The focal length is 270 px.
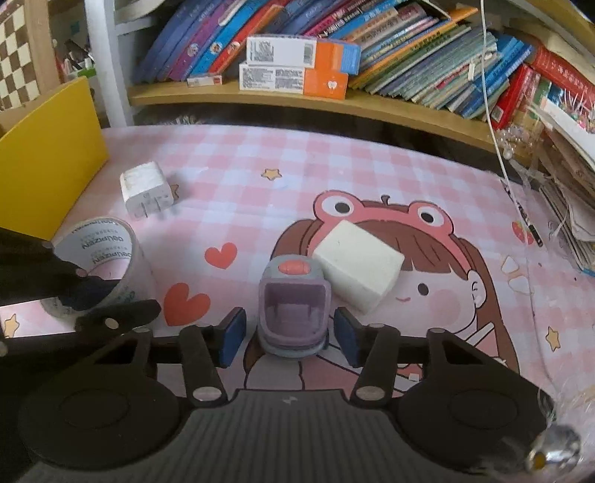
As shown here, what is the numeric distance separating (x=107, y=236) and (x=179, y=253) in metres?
0.059

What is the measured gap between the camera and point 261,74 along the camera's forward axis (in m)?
0.317

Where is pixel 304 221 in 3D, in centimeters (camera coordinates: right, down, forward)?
(1.4, -2.2, 23.3)

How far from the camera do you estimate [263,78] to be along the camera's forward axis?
1.056 ft

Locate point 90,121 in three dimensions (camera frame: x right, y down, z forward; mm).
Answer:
(-226, -145, 235)

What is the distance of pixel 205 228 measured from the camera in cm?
22.3

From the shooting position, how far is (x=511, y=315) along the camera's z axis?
6.91 inches

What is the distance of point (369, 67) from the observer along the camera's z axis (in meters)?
0.329

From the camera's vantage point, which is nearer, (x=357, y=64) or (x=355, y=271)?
(x=355, y=271)

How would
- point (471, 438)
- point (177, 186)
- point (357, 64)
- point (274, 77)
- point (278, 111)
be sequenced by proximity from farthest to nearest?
point (278, 111), point (274, 77), point (357, 64), point (177, 186), point (471, 438)

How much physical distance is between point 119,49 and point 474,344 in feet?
1.840

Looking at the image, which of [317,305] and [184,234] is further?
[184,234]

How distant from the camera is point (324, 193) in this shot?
0.846 feet

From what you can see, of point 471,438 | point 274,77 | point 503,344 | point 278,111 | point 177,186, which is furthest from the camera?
point 278,111

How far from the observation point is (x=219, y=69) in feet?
1.141

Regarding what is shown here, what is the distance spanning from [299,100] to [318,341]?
1.035 feet

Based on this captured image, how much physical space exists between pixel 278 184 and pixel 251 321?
0.142 meters

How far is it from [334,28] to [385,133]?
0.263 m

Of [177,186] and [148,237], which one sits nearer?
[148,237]

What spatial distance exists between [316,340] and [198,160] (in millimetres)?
245

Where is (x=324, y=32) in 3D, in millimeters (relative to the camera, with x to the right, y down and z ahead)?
(52, -301, 299)

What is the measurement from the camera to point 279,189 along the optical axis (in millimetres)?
259

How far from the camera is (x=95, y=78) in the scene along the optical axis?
346 mm
